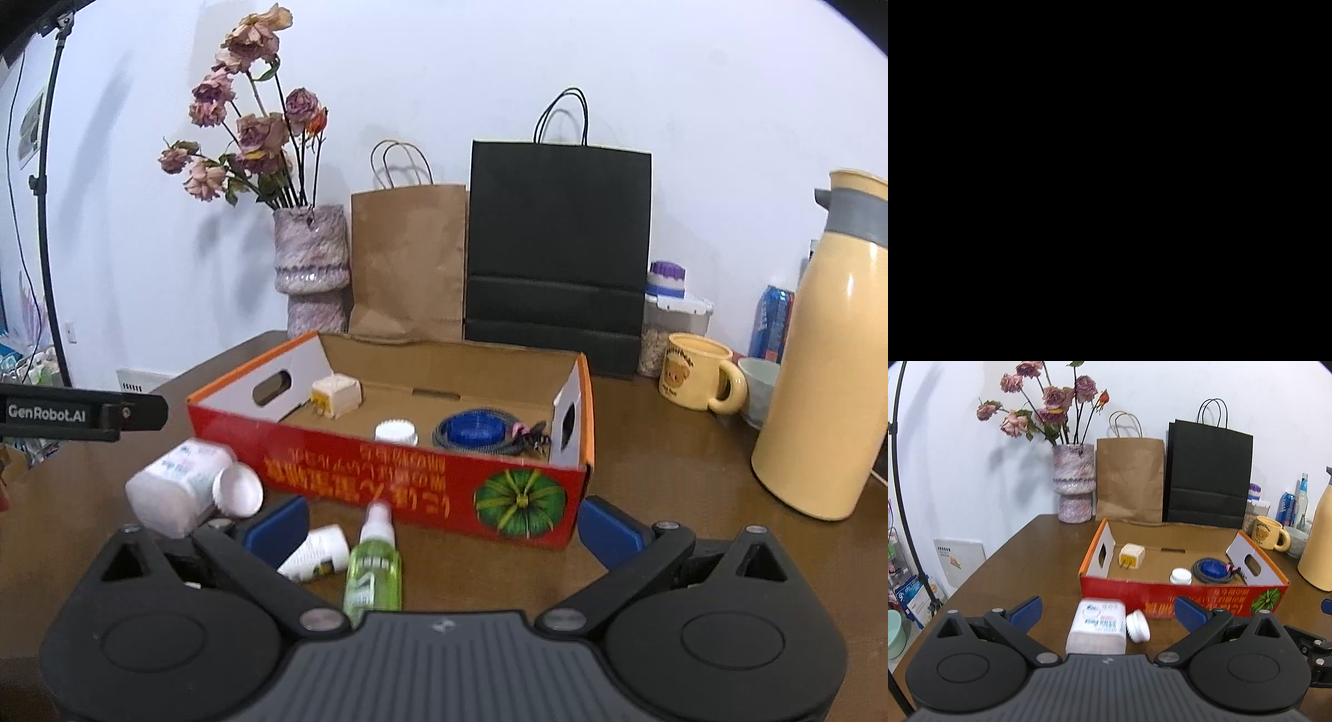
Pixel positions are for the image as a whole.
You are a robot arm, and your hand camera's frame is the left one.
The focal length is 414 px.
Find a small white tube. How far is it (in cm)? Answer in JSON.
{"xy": [317, 552], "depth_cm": 22.9}
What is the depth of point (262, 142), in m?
0.466
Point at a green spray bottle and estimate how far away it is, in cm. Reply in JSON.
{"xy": [372, 572], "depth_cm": 21.0}
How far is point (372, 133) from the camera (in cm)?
61.2
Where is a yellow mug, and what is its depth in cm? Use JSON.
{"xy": [701, 372], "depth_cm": 44.8}
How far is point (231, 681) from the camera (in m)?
0.038
